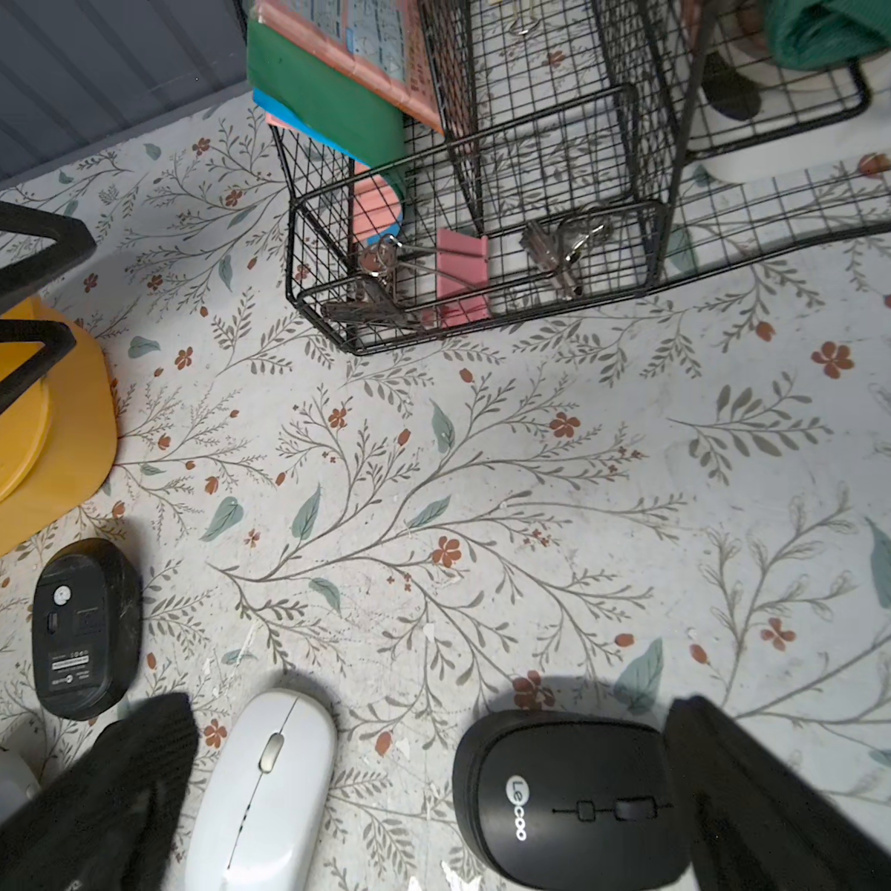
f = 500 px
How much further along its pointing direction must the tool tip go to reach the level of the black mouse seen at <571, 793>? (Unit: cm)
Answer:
5.9cm
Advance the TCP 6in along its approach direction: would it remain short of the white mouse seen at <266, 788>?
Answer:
nope
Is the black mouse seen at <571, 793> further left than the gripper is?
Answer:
nope
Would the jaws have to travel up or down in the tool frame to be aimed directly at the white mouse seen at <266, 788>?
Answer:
down
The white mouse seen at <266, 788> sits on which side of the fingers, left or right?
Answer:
left
